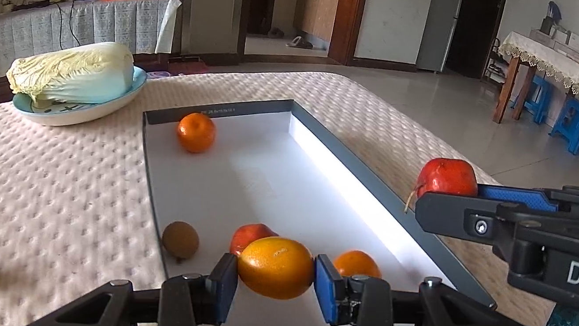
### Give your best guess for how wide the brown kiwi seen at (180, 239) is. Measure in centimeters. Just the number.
2.7

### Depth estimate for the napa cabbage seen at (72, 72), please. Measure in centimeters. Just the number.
34.8

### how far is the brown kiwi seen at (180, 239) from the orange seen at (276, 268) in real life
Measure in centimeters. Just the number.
10.0

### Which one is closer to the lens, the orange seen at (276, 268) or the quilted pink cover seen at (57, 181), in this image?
orange

